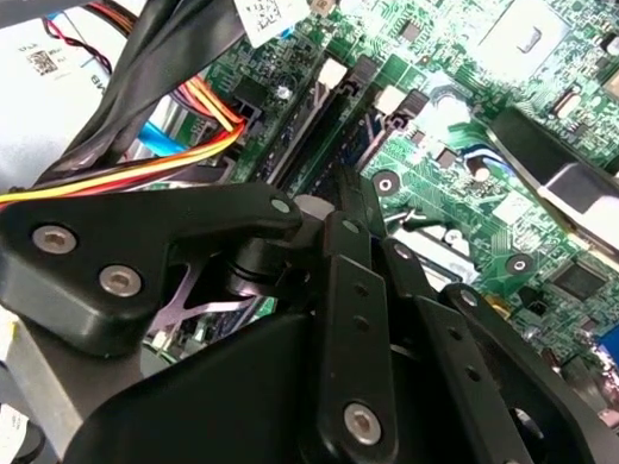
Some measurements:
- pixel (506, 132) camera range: 14 cm
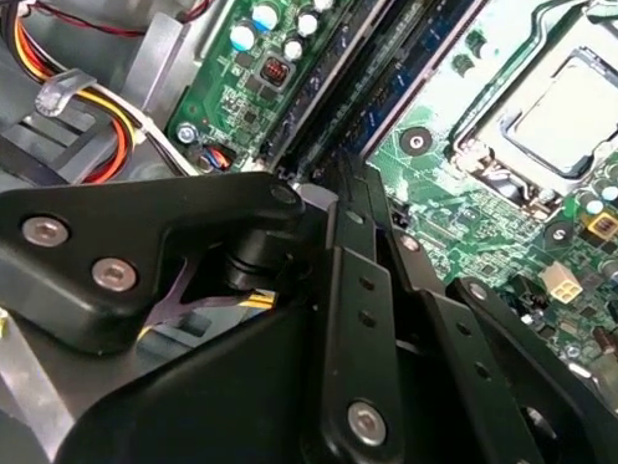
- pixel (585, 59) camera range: 16 cm
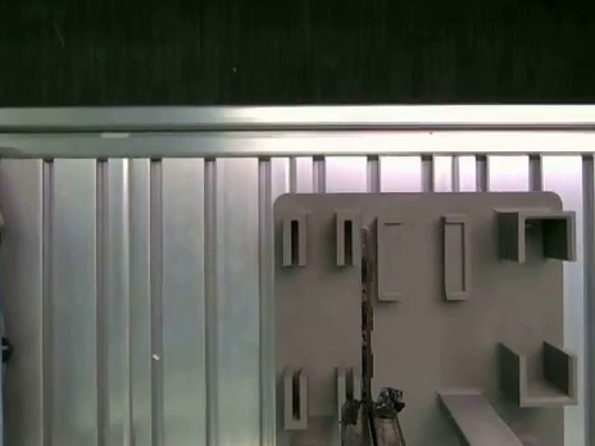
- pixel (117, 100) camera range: 121 cm
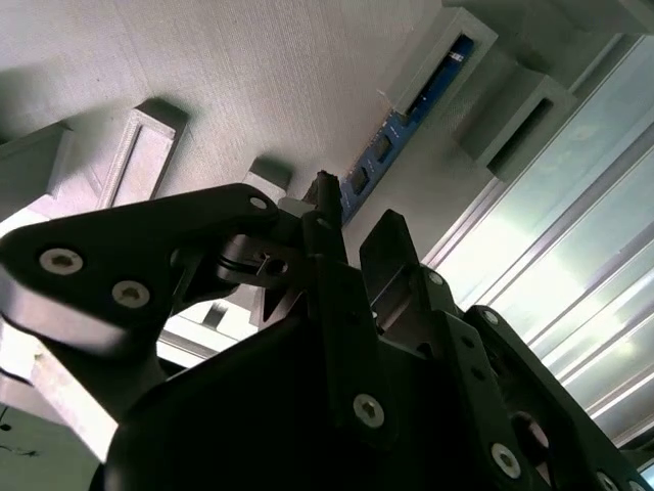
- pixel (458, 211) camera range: 18 cm
